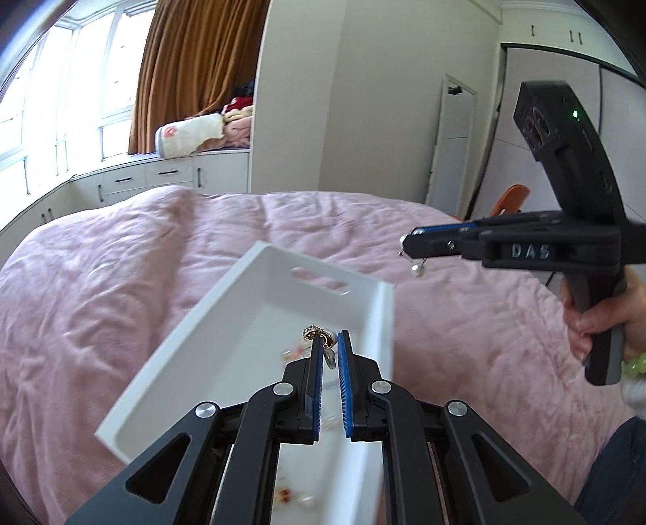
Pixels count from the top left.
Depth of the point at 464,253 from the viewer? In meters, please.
0.123 meters
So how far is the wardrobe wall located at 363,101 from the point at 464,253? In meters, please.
1.441 meters
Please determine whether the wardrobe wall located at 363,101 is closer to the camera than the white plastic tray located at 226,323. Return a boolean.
false
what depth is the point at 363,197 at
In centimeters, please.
85.2 centimeters
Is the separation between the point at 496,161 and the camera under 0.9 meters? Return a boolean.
false
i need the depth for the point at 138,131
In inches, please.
50.9 inches
